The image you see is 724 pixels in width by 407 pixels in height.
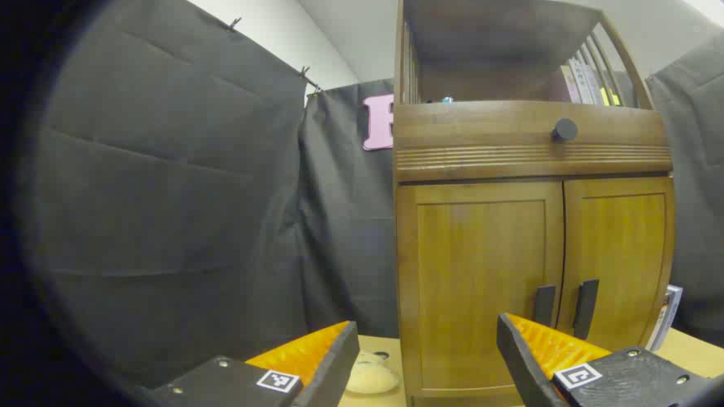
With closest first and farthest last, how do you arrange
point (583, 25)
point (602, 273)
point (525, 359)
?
point (525, 359) → point (602, 273) → point (583, 25)

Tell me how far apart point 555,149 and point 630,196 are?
0.477 feet

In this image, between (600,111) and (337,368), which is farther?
(600,111)

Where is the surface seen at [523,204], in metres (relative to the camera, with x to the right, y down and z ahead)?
(0.210, 0.004, 0.297)

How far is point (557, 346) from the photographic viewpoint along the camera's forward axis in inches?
2.60

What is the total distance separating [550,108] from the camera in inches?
10.93

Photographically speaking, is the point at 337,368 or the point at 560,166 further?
the point at 560,166

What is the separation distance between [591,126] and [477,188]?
206 mm

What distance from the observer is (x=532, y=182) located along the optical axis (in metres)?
0.293

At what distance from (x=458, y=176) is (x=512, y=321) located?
0.257 metres

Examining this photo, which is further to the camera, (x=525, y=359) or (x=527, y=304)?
(x=527, y=304)

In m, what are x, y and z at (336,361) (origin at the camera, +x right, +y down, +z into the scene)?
(-0.015, 0.076, 0.093)

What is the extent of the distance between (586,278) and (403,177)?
12.22 inches

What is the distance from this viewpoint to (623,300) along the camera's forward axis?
0.701 feet

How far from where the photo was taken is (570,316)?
0.253 metres

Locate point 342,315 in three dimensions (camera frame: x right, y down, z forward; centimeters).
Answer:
(-11.6, 60.0, 115.1)

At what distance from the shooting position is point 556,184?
0.278 meters

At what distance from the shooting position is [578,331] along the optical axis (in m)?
0.239

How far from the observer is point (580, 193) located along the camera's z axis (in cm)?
25.9

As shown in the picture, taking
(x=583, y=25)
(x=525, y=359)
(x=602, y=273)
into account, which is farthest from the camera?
(x=583, y=25)

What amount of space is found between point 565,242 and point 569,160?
0.422 ft

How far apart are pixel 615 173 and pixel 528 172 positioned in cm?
14.3

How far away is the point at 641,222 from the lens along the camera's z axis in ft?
0.687
